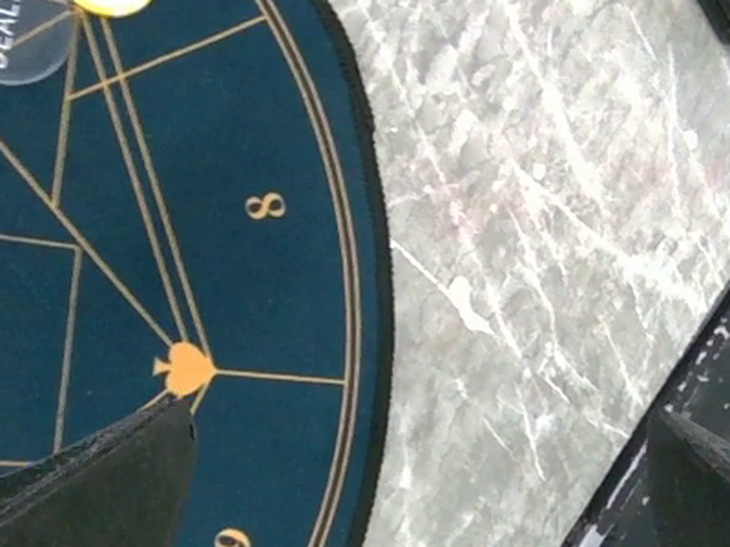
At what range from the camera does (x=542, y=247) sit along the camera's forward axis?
0.409 m

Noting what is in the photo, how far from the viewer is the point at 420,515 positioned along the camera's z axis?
1.224 ft

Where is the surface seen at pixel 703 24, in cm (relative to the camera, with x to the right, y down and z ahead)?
(20.1, -14.8, 45.8)

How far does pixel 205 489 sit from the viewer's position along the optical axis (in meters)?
0.339

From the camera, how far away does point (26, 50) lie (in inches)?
13.21

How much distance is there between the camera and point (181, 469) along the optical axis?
14.5 cm

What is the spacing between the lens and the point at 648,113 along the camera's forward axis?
43.9cm

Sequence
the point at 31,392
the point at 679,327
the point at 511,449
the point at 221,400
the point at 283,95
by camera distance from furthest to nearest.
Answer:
1. the point at 679,327
2. the point at 511,449
3. the point at 283,95
4. the point at 221,400
5. the point at 31,392

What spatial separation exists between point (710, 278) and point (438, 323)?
176 millimetres

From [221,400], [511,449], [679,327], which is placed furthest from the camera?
[679,327]

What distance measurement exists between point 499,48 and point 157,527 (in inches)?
13.30

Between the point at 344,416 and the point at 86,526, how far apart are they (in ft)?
0.840

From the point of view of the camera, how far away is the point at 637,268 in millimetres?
427

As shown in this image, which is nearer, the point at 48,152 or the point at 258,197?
the point at 48,152

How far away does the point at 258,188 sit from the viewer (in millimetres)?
360

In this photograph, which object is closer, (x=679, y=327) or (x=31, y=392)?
(x=31, y=392)

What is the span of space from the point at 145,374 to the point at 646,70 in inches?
12.39

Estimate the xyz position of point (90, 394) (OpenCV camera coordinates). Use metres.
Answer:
(-0.111, 0.050, 0.330)

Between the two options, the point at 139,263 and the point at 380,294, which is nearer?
the point at 139,263

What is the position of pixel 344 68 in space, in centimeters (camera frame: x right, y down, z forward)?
(-0.8, -9.5, 37.8)

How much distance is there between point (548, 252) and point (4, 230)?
0.252 meters

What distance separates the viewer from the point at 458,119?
401mm

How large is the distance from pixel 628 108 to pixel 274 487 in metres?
0.279
